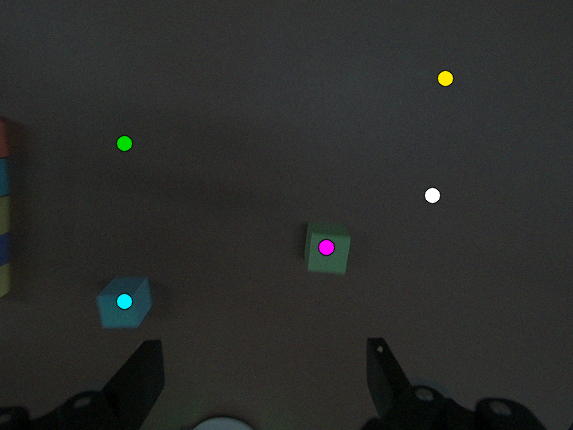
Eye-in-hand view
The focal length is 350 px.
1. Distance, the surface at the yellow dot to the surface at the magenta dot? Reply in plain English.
I get 302 mm.
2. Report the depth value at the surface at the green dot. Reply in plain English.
The camera is 533 mm from the surface at the green dot.
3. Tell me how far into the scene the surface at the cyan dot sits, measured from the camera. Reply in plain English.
Close to 545 mm.
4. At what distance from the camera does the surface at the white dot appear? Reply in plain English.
Depth: 552 mm.
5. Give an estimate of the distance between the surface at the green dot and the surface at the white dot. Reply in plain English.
Straight line: 491 mm.
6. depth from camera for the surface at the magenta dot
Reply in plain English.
I'd estimate 520 mm.
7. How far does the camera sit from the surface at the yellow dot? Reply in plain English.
About 500 mm from the camera.
